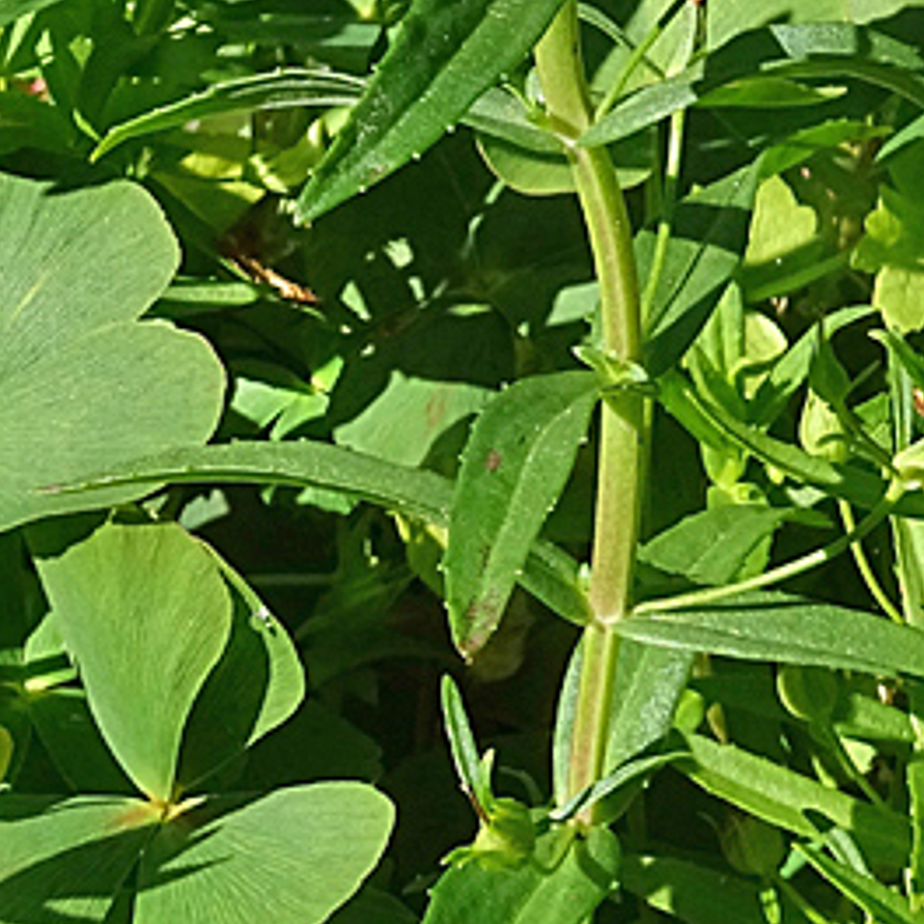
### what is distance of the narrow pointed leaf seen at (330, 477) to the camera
192 mm

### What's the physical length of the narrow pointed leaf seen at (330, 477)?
30 mm

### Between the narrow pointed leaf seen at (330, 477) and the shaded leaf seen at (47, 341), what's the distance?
35 mm

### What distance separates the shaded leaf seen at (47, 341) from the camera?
218 mm

